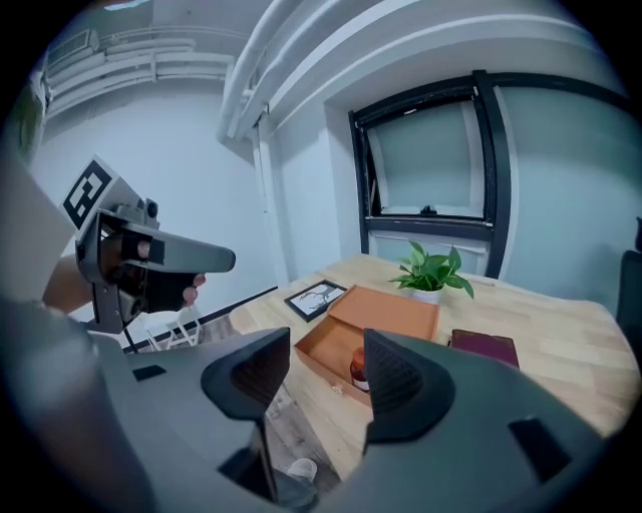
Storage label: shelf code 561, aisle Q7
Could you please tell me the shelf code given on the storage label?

Shelf code 561

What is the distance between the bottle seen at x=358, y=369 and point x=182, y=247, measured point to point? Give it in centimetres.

26.8

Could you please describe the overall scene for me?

This is an indoor room with pale walls, white pipes near the ceiling and a dark-framed window with frosted-looking panes. A light wooden table holds a few items, including a potted plant, a box and a framed picture. Gripper jaws fill the foreground, and a hand holds another gripper-like device with a black-and-white marker on the left.

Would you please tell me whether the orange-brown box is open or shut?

The orange-brown box is open.

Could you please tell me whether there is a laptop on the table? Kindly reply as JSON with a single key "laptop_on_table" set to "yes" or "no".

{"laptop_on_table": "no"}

